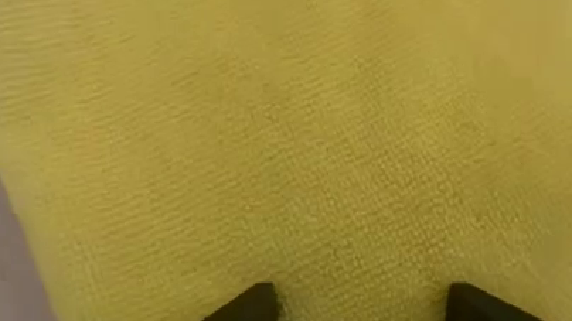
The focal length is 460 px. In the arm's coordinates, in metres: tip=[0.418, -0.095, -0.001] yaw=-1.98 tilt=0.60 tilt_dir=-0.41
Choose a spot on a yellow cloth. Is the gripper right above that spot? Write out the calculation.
Yellow cloth: pixel (361, 133)
Spot straight below the gripper: (369, 300)
Gap right in the image ≈ -0.001 m
Gap up in the image ≈ 0.043 m
Image right, in the arm's axes = (cos(yaw), sin(yaw)) = (cos(-1.98), sin(-1.98)) = (-0.398, -0.917)
Image up, in the arm's axes = (-sin(yaw), cos(yaw)) = (0.917, -0.398)
Move = gap right · image right + gap up · image up = -0.001 · (-0.398, -0.917) + 0.043 · (0.917, -0.398) = (0.040, -0.016) m
Target = tip + move = (0.418, -0.095) + (0.040, -0.016) = (0.458, -0.111) m
Distance to move = √(0.040² + (-0.016)²) = 0.043 m
Lined up (within 0.02 m)? 0.043 ≥ 0.02, so no
